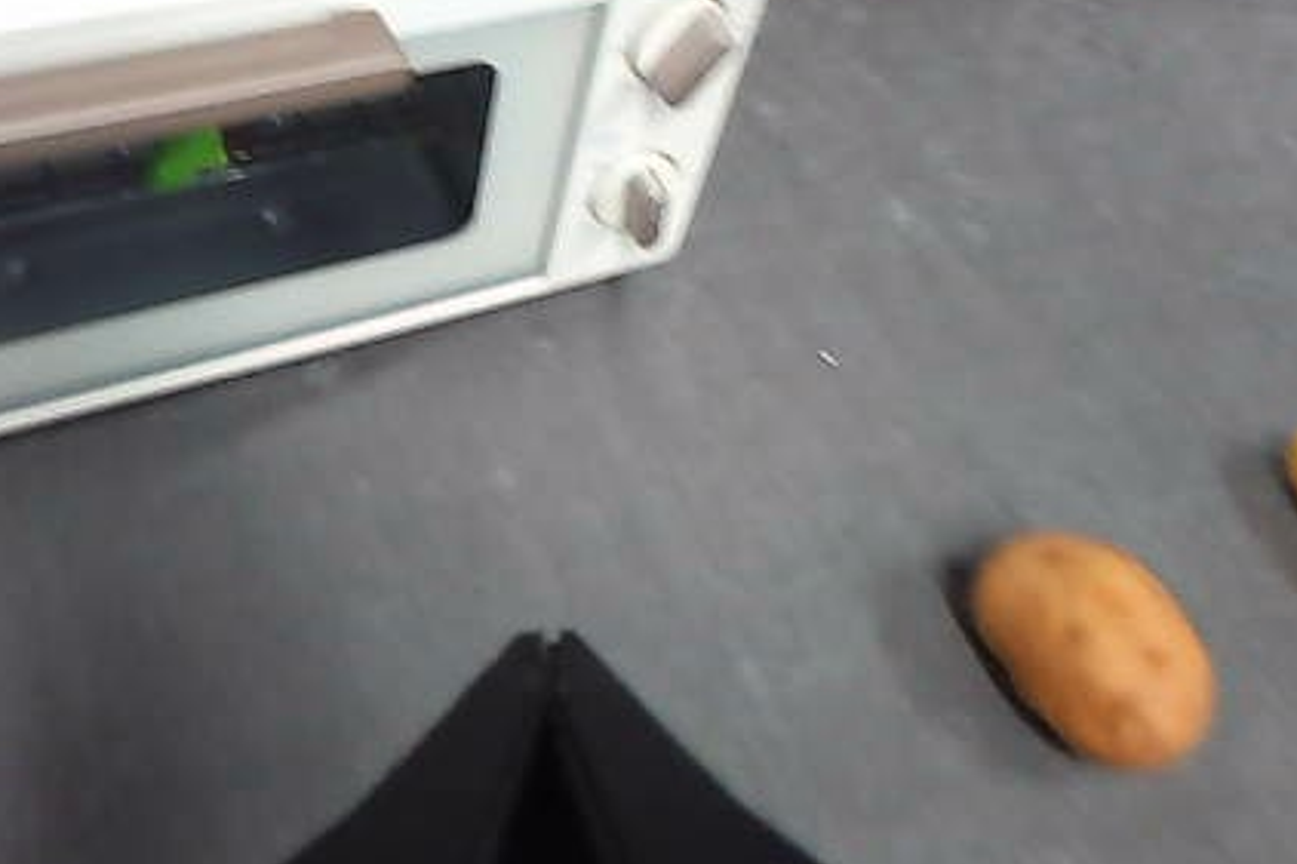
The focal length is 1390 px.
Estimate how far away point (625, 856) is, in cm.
8.8
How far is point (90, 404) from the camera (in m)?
0.509
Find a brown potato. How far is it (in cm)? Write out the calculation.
Location: (1086, 628)
Endpoints: (1034, 709), (1161, 583)
Span in the image = √((1161 − 1034)² + (709 − 583)²) = 179 px
True span ≈ 6.3 cm
Depth = focal length × true span / span in the image = 1390 × 6.3 / 179 = 48.9 cm
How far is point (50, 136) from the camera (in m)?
0.365
